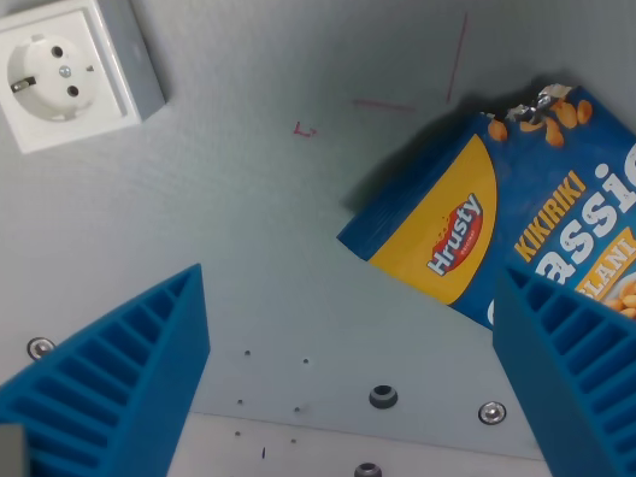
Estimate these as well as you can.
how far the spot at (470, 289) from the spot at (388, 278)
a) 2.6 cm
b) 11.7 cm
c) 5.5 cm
c
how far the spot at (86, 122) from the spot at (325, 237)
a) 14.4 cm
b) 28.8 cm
a
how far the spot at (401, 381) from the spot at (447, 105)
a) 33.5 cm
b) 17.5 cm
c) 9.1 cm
b
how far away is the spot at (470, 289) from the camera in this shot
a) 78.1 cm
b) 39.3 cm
b
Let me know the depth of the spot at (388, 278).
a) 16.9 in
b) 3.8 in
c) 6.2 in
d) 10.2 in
a
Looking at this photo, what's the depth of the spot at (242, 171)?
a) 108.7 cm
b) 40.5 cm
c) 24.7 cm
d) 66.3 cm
b
